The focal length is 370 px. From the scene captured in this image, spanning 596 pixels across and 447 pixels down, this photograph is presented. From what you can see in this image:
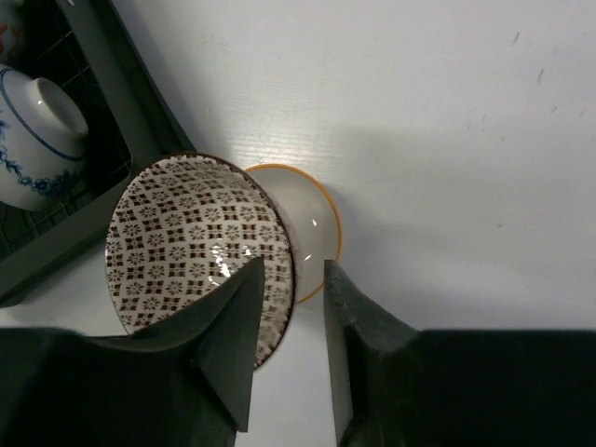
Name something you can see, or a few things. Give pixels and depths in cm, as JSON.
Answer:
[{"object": "white-and-blue bowl", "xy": [37, 130], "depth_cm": 24.9}]

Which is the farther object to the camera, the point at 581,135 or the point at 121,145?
the point at 121,145

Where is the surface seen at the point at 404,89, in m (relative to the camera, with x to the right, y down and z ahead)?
(0.085, -0.113, 0.311)

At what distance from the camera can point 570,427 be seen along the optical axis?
2.8 cm

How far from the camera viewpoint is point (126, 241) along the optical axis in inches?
7.77

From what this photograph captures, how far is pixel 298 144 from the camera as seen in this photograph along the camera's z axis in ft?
1.090

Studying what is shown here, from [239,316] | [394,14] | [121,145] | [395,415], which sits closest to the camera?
[395,415]

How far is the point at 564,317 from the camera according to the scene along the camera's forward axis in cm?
28.8

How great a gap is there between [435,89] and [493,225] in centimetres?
12.3

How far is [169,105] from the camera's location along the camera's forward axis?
0.359 meters

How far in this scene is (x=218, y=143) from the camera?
349 mm

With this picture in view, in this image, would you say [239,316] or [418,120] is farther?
[418,120]

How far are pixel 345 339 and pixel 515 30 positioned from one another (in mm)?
327

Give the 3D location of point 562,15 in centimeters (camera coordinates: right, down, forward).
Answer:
(20.2, -16.2, 28.4)

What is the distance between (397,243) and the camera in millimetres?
315

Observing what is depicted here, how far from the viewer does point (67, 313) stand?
39.0 centimetres

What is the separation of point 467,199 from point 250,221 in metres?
0.193

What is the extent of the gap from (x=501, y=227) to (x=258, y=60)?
0.850 feet
